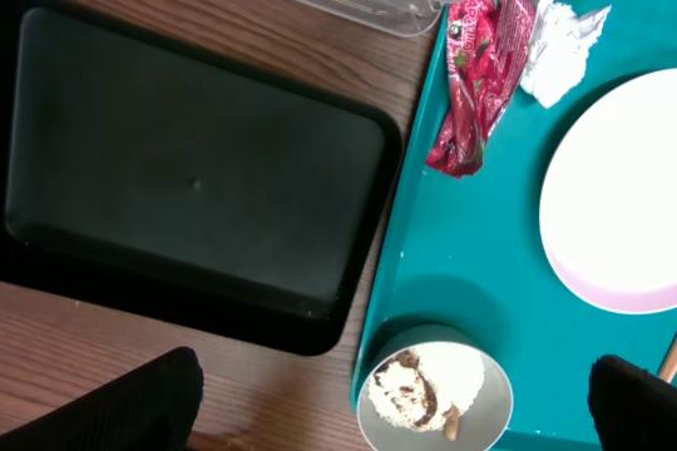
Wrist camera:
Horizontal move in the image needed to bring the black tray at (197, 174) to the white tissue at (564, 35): right.
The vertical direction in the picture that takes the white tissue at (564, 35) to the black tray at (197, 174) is down.
